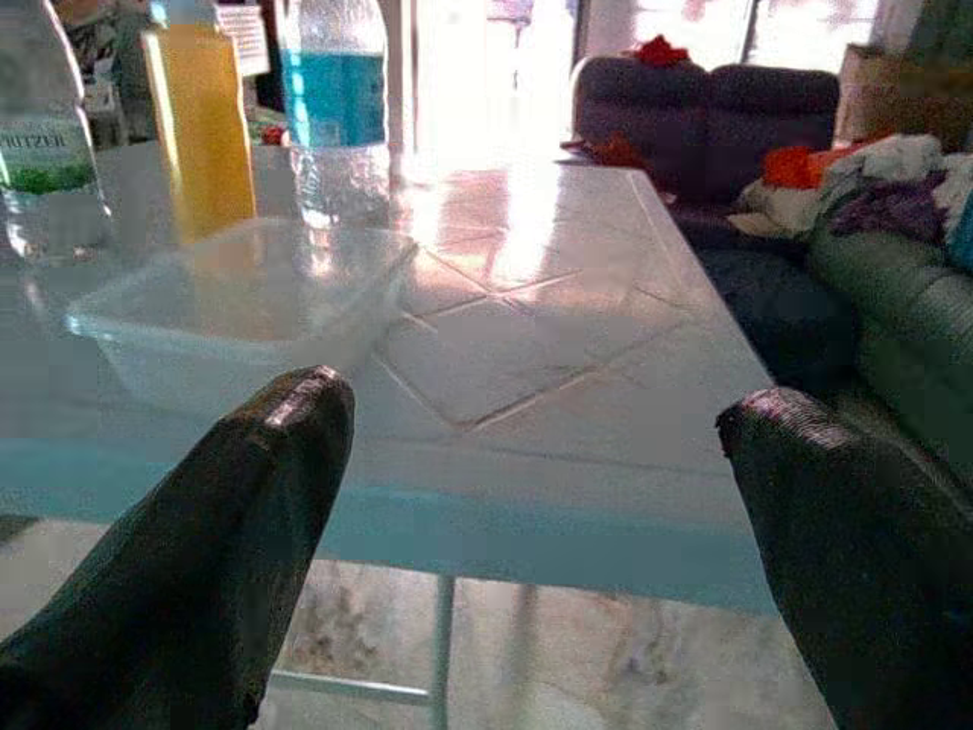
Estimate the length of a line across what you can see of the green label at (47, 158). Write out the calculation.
True span ≈ 4.6 cm
Opposite edges: (47, 116), (47, 192)
Span in pixels = 192 - 116 = 76 px
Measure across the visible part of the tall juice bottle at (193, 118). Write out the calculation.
True span ≈ 5.3 cm
Opposite edges: (157, 125), (242, 110)
Span in pixels = √((242 - 157)² + (125 - 110)²) = 86 px
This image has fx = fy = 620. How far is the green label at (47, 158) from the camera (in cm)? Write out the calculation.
Depth = focal length · true span / span in pixels = 620 · 4.6 / 76 = 37.5 cm
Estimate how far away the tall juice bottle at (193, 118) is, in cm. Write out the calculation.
Depth = focal length · true span / span in pixels = 620 · 5.3 / 86 = 38.2 cm
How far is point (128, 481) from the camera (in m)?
0.232
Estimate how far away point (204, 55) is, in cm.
37.1
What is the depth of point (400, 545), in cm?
22.5
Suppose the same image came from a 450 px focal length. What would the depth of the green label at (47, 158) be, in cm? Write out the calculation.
Depth = focal length · true span / span in pixels = 450 · 4.6 / 76 = 27.2 cm
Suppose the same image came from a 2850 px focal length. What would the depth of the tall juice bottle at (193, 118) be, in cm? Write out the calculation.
Depth = focal length · true span / span in pixels = 2850 · 5.3 / 86 = 175.6 cm
